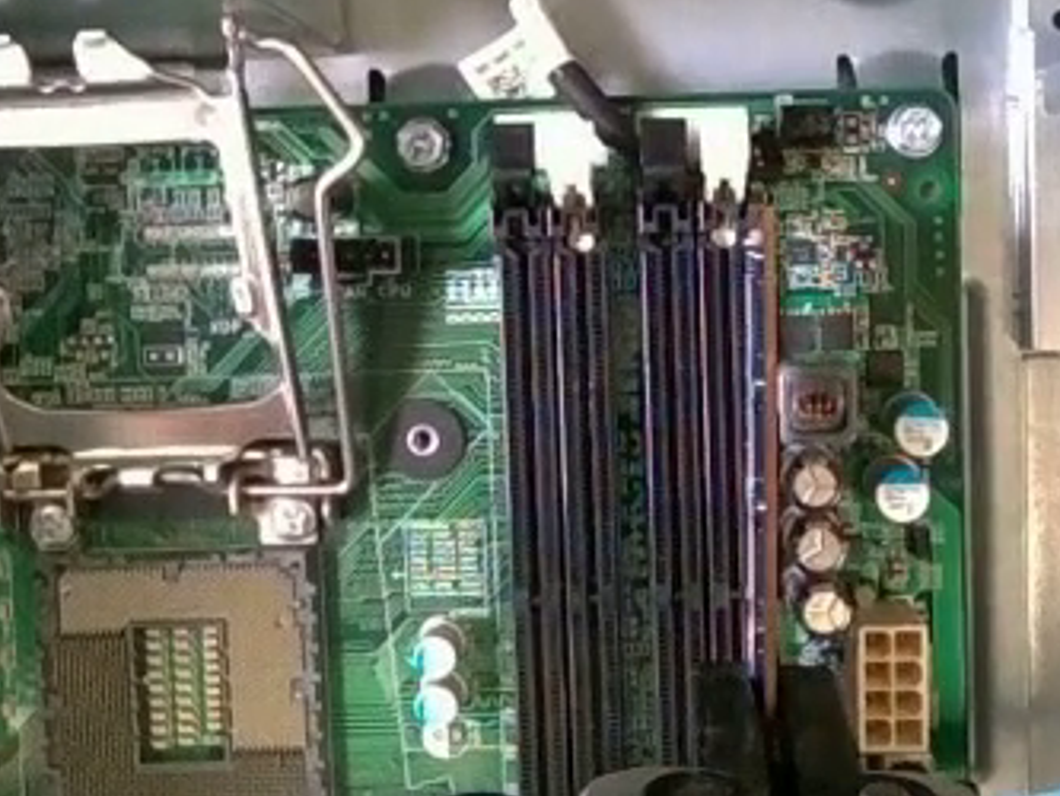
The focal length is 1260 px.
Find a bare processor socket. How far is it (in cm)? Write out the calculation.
Location: (186, 695)
Edges: (46, 699), (313, 687)
Size in pixels = sqrt((313 - 46)**2 + (699 - 687)**2) = 267 px
Real size ~ 4.0 cm
Depth = focal length * real size / size in pixels = 1260 * 4.0 / 267 = 18.9 cm
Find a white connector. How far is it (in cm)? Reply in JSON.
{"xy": [892, 682], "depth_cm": 17.8}
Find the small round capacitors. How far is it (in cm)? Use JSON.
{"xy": [819, 546], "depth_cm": 17.7}
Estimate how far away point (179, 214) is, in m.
0.186
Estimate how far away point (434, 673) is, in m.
0.189
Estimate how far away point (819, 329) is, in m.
0.186
